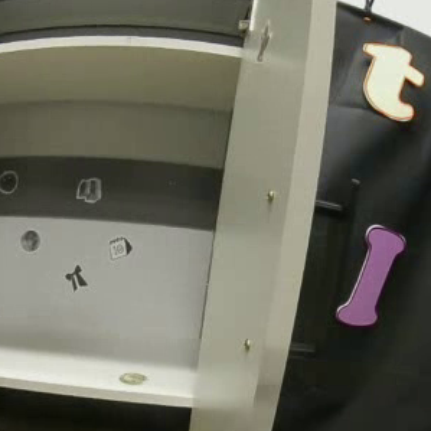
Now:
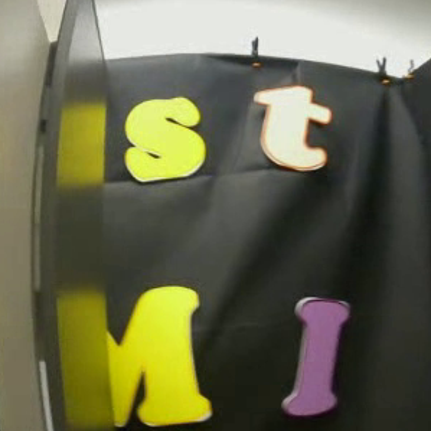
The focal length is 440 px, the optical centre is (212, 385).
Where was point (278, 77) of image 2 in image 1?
[385, 35]
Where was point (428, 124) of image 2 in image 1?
out of view
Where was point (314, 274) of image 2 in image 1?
[384, 206]
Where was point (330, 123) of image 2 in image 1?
[422, 86]
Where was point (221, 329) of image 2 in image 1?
hidden
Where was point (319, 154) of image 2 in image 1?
[408, 110]
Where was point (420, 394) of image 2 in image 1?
out of view
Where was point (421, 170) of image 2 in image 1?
out of view
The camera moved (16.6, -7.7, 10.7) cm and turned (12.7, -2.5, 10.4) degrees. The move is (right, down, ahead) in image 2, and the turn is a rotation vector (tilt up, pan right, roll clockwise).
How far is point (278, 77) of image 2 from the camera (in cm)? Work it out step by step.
Match in image 1: (385, 35)
Lens distortion: too large to triangulate
Depth by eye: about 80.8 cm
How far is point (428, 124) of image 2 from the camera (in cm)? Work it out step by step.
Match in image 1: out of view, so can't triangulate
Depth by eye: about 75.5 cm
